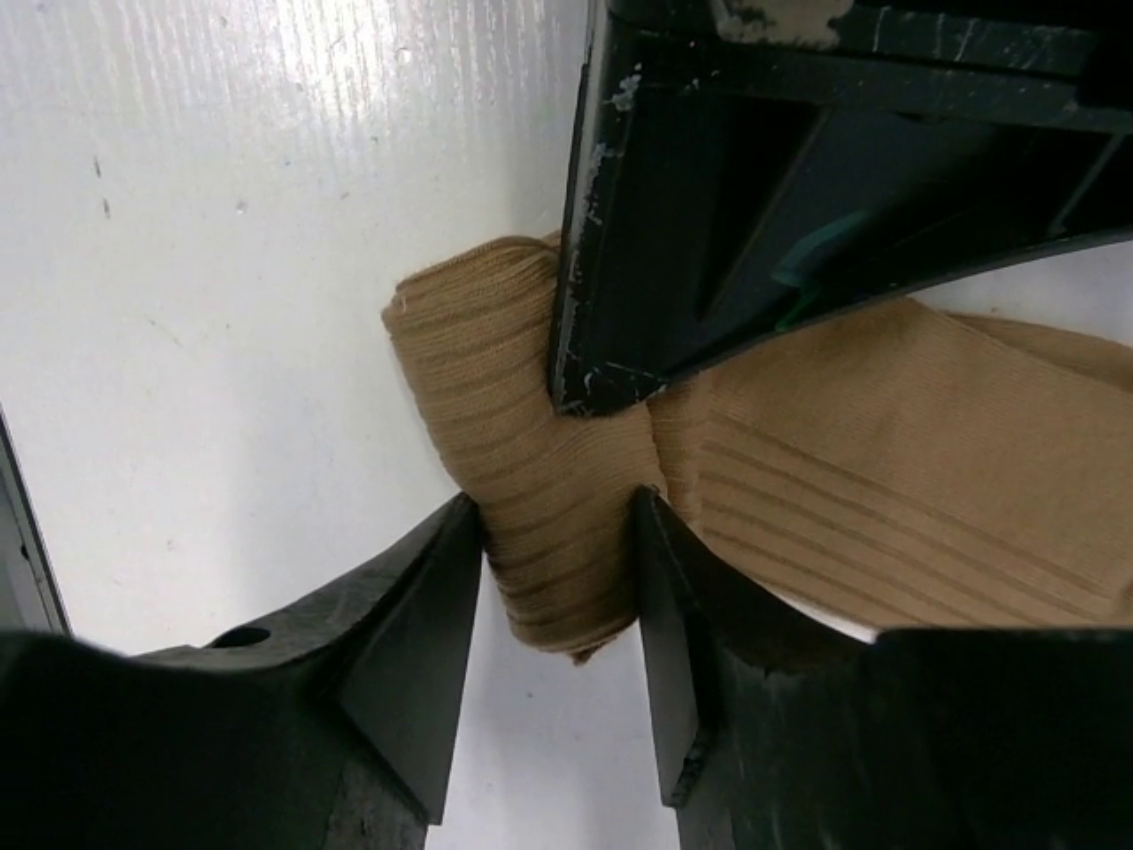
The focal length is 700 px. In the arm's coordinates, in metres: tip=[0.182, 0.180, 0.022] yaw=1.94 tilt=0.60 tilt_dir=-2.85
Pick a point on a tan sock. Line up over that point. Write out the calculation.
Tan sock: pixel (898, 461)
Going straight down, the gripper lands at: (556, 507)
Error right in the image ≈ 0.079 m
Error up in the image ≈ 0.006 m
Image right, in the arm's axes = (cos(yaw), sin(yaw)) = (cos(1.94), sin(1.94)) = (-0.361, 0.933)
Image up, in the arm's axes = (-sin(yaw), cos(yaw)) = (-0.933, -0.361)
Move = error right × image right + error up × image up = 0.079 × (-0.361, 0.933) + 0.006 × (-0.933, -0.361) = (-0.034, 0.072) m
Goal = tip + move = (0.182, 0.180) + (-0.034, 0.072) = (0.148, 0.252) m
Length of the move = √((-0.034)² + 0.072²) = 0.080 m
Lined up already (within 0.02 m)? 0.080 ≥ 0.02, so no
